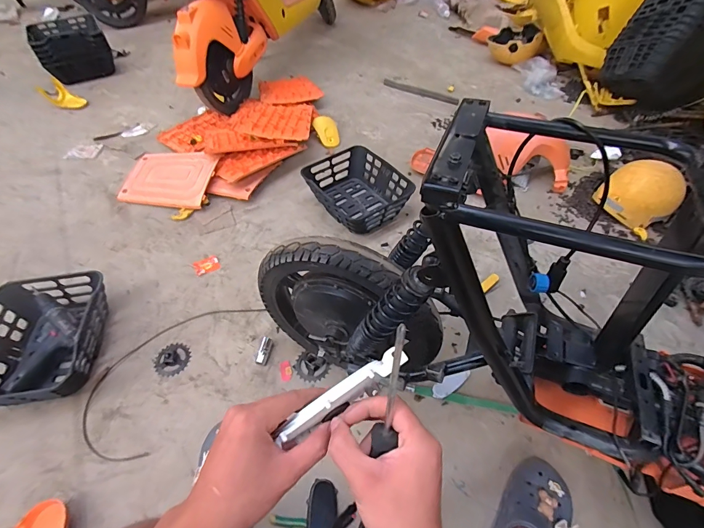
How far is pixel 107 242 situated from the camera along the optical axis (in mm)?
1137

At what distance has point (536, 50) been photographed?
186.0 centimetres

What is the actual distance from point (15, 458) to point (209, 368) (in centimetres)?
41.2

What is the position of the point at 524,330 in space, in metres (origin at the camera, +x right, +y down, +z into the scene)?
(0.298, 0.114, 0.620)

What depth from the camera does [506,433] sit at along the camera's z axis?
784 mm

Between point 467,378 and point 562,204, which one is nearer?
point 467,378

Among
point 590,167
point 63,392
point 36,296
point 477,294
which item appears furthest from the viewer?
point 590,167

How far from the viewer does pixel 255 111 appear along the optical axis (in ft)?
4.81

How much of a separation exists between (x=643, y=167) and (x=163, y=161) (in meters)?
1.63

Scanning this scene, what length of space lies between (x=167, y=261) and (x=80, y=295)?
9.18 inches

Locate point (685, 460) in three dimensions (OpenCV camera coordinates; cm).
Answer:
(46.5, 27.4, 50.0)

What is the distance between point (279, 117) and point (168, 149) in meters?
0.47

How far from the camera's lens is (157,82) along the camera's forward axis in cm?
182.9

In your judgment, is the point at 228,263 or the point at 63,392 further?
the point at 228,263

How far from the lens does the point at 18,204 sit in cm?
128.8

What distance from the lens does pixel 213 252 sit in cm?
113.1

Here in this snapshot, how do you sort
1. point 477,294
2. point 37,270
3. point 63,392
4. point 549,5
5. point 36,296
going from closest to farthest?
point 477,294 < point 63,392 < point 36,296 < point 37,270 < point 549,5

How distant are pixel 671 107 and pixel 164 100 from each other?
225.4 cm

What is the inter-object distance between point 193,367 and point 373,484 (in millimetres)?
756

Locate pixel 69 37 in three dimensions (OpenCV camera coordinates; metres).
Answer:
(-1.378, -1.104, 1.751)

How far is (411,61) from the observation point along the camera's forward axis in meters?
2.06

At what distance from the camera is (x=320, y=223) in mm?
1214

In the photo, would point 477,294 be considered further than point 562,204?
No
